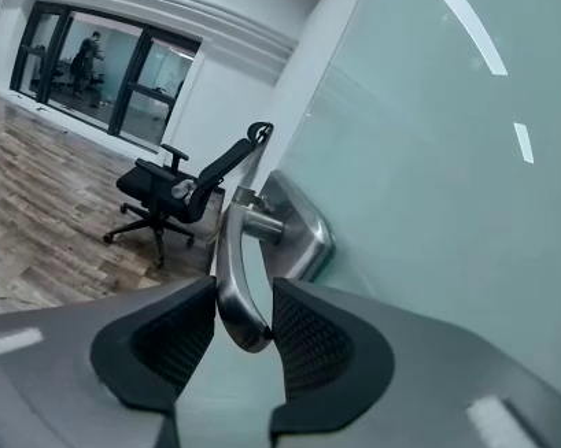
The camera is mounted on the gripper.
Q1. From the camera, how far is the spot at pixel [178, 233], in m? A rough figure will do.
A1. 1.57 meters

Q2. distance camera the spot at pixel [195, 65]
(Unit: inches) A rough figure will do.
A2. 70 inches

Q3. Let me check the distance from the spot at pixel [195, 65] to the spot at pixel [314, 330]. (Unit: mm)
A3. 2682 millimeters

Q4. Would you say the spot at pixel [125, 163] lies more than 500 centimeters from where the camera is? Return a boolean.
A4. False

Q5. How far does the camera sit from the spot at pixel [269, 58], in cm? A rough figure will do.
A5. 193 centimeters

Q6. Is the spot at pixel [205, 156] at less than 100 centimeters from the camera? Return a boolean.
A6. False

